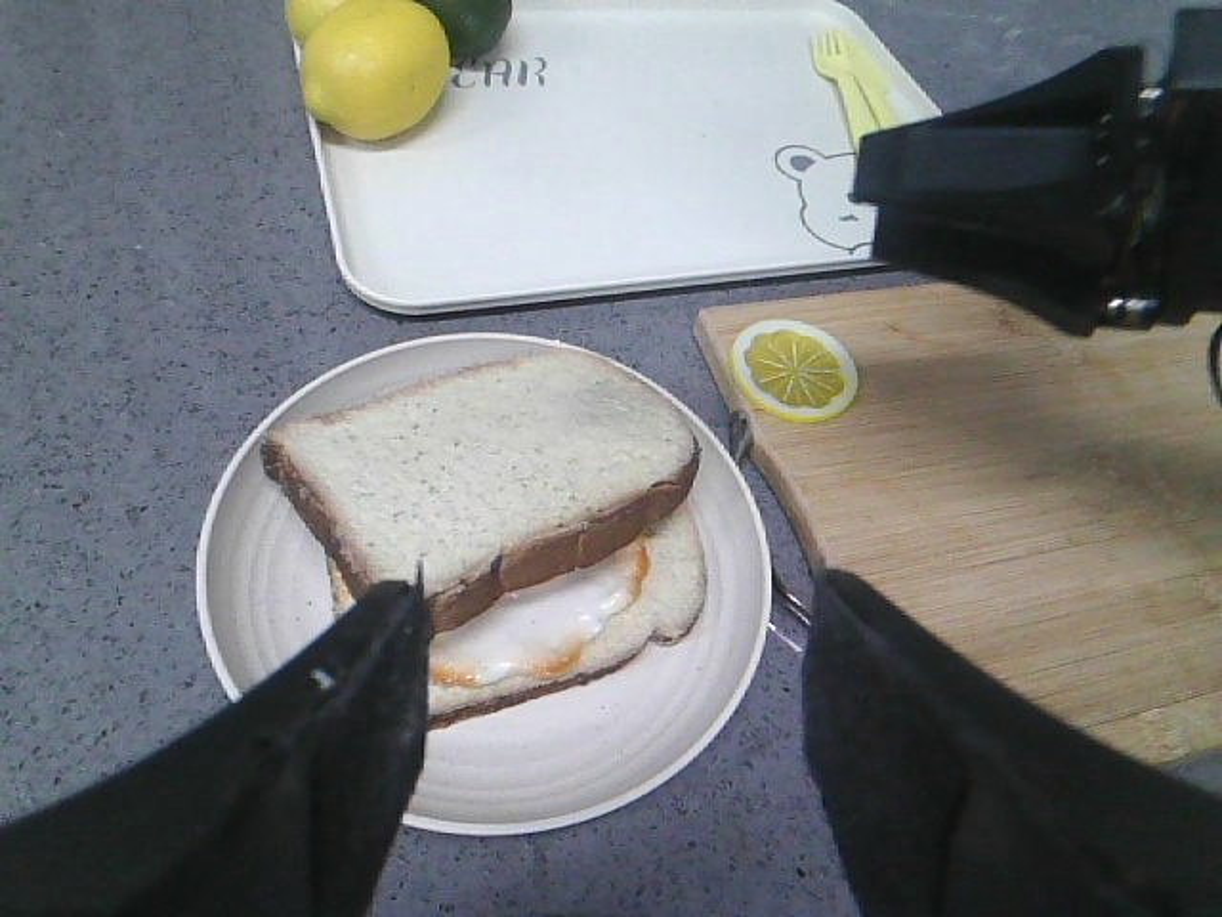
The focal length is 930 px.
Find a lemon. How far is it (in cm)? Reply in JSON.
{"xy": [791, 367], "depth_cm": 42.1}
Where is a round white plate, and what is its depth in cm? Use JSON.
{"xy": [569, 755], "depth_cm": 31.1}
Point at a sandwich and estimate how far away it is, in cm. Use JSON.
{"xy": [527, 478], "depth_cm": 32.4}
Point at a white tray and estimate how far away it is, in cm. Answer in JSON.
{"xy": [604, 157], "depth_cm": 53.0}
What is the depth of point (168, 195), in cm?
45.1
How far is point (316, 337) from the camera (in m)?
0.41
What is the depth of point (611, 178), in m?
0.52
